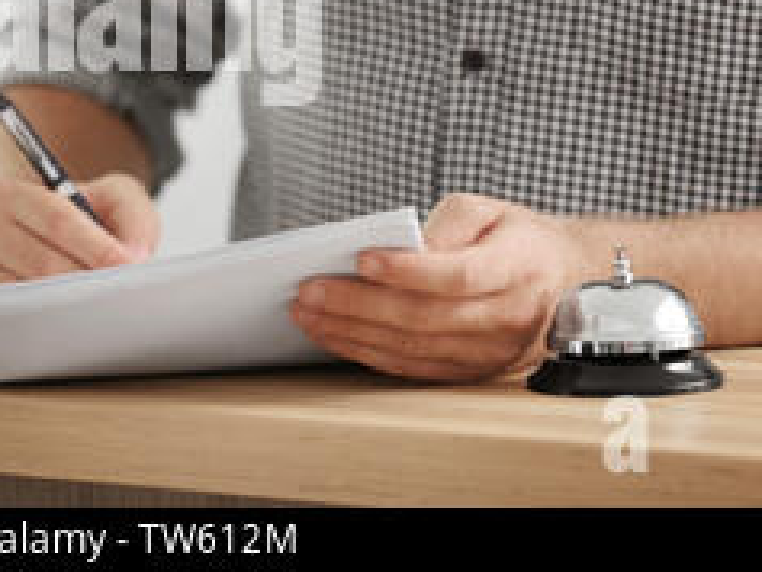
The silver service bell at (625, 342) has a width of seven centimetres.
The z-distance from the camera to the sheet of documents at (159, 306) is one hundred thirty-five centimetres.
